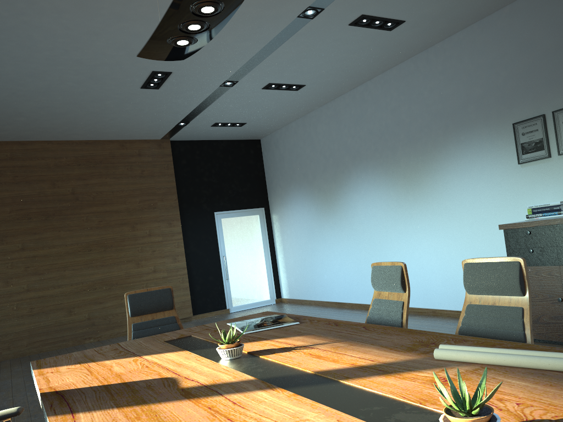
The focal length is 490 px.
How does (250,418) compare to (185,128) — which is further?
(185,128)

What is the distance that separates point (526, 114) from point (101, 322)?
761 cm

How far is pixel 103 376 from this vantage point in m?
2.50

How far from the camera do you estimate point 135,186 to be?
31.0 feet

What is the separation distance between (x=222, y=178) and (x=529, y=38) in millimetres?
6542

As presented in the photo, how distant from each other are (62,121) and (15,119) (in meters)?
0.68

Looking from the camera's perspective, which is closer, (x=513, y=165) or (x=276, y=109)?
(x=513, y=165)

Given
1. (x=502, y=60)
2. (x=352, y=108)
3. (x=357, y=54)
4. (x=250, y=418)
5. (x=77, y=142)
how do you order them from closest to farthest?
(x=250, y=418)
(x=502, y=60)
(x=357, y=54)
(x=352, y=108)
(x=77, y=142)

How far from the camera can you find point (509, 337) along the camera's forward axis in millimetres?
2516

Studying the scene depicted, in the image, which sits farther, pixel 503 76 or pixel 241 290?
pixel 241 290

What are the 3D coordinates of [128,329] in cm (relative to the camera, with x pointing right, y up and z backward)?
(-122, -77, -390)

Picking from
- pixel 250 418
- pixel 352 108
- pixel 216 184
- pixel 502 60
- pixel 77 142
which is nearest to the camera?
pixel 250 418

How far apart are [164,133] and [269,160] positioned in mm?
2468

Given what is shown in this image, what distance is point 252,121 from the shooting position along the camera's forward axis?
934 centimetres

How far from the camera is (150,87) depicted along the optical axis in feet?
22.0

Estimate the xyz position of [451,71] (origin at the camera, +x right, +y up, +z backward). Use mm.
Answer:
(2220, 2126, -6376)

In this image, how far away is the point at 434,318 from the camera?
683cm

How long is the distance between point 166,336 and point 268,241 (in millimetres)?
7425

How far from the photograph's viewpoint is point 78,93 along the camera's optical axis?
661cm

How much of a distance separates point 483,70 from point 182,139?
6056 millimetres

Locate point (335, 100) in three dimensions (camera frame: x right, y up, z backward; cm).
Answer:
(95, 233, -853)

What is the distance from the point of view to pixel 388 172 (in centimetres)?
758

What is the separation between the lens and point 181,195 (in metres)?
9.99
